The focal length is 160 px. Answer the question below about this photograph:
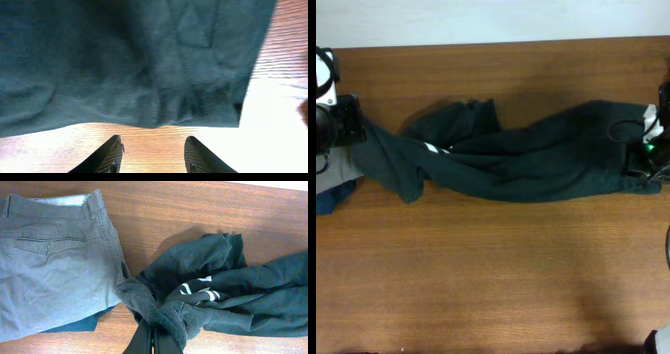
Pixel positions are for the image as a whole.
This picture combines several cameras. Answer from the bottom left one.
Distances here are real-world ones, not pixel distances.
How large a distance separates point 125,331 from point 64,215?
0.292m

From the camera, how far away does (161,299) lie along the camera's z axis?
369mm

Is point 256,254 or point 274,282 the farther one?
point 256,254

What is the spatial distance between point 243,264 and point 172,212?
0.236 m

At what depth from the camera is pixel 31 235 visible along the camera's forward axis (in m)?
0.300

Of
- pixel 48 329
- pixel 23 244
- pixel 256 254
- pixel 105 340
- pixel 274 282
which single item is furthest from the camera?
pixel 256 254

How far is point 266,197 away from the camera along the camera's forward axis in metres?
0.465

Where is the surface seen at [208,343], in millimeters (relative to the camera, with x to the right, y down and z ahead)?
(131, 183, 374)

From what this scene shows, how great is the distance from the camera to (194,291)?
14.10 inches

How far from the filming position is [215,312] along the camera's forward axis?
340 mm

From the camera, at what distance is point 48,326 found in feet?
0.954

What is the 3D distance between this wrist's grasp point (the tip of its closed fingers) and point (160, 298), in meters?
0.278

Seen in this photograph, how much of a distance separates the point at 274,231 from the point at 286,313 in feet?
0.747

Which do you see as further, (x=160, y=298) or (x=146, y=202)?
(x=146, y=202)

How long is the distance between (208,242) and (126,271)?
0.698 ft

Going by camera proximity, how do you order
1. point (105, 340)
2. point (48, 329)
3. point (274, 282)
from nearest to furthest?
point (48, 329)
point (105, 340)
point (274, 282)

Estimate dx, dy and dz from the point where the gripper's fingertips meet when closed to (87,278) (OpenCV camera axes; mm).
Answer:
(-125, -15, 197)

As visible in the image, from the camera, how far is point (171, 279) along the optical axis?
38.1cm

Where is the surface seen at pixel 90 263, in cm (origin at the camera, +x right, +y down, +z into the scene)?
(-12.1, -0.9, 29.6)

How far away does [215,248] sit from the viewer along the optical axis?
0.386 meters

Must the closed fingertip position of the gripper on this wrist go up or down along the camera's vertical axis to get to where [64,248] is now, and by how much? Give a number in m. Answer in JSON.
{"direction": "up", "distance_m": 0.071}

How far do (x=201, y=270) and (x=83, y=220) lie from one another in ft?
0.977

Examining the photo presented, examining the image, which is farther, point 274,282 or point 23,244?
point 274,282

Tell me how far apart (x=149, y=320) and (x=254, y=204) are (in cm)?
52.5

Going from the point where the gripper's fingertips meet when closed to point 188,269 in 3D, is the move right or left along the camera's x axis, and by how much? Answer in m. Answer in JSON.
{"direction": "right", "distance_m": 0.085}

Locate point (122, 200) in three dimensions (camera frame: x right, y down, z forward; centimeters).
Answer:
(-8.8, -18.6, 43.2)

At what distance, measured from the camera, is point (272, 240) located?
0.439 m
